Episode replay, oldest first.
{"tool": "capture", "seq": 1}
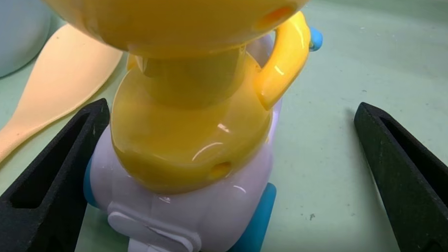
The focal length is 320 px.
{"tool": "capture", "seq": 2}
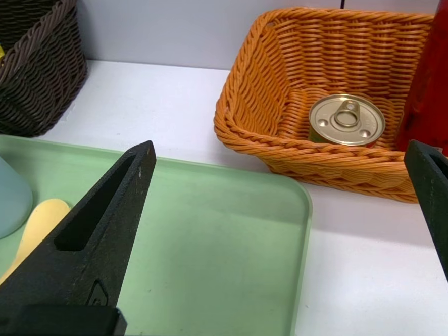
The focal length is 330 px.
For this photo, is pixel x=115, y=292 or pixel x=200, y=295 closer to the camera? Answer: pixel x=115, y=292
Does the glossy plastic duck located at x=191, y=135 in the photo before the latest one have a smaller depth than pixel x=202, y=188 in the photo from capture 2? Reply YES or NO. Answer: YES
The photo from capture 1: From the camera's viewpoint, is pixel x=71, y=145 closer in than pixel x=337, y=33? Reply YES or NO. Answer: YES
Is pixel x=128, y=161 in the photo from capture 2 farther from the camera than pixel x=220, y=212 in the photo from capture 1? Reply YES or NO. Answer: YES
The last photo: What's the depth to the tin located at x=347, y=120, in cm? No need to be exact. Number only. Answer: 28
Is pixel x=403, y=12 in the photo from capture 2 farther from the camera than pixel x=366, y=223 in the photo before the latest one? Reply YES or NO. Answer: YES
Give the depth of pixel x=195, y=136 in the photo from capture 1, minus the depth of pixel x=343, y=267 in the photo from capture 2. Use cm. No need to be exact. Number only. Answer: -18
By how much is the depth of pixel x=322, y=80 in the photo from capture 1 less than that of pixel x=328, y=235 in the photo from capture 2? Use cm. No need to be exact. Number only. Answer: 12
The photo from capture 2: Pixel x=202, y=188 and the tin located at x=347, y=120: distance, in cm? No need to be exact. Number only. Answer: 14
